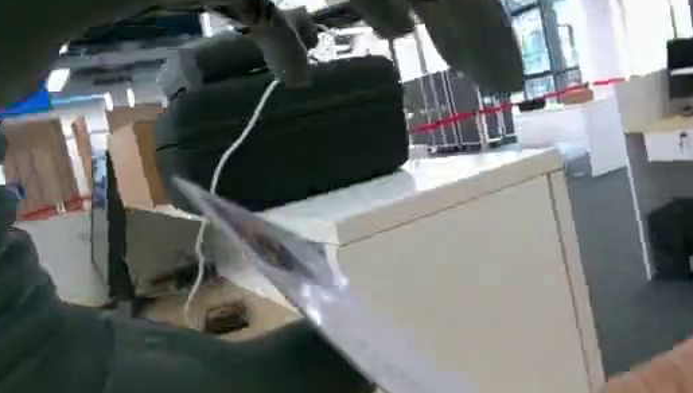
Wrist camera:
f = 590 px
Prompt: Which one is closer up, the spot at pixel (385, 115) or the spot at pixel (346, 256)?
Response: The spot at pixel (346, 256) is closer.

Prompt: From the camera, how far is the spot at pixel (238, 191)?
Response: About 50.7 centimeters.

Prompt: What depth would a depth sensor at the camera report for the spot at pixel (183, 171)?
Response: It's about 49.6 centimeters away.

Prompt: How far away does the spot at pixel (254, 117) sit from the point where this was shot?
Response: Close to 50.2 centimeters.

Prompt: Work out whether the spot at pixel (245, 55) or the spot at pixel (369, 281) is the more distant one.
Response: The spot at pixel (245, 55) is the farther one.

